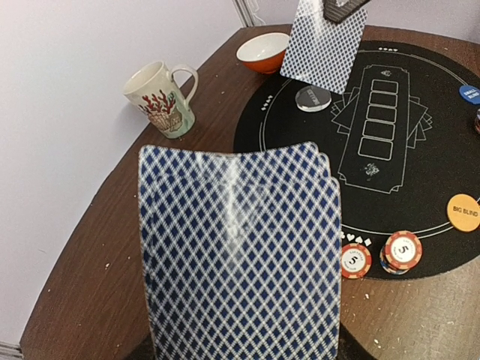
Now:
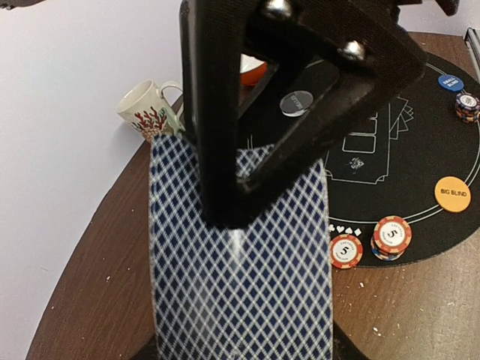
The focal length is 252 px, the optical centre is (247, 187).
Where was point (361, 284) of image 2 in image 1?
[367, 296]
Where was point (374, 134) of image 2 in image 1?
[391, 140]
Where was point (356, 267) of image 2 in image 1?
[363, 278]
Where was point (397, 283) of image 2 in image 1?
[401, 297]
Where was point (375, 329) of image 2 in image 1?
[376, 341]
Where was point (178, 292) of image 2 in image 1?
moved
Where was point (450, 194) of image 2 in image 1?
[462, 212]
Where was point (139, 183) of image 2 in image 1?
hidden
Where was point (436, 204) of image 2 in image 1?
[448, 221]
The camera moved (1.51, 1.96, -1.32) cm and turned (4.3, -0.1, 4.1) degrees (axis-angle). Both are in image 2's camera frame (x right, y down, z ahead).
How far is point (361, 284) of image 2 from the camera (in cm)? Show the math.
Same point in image 1: (367, 296)
Lens distortion: too large to triangulate
Depth by eye ≈ 23.2 cm
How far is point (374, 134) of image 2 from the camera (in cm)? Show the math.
Same point in image 1: (391, 140)
Lens distortion: too large to triangulate
Depth by eye ≈ 32.6 cm
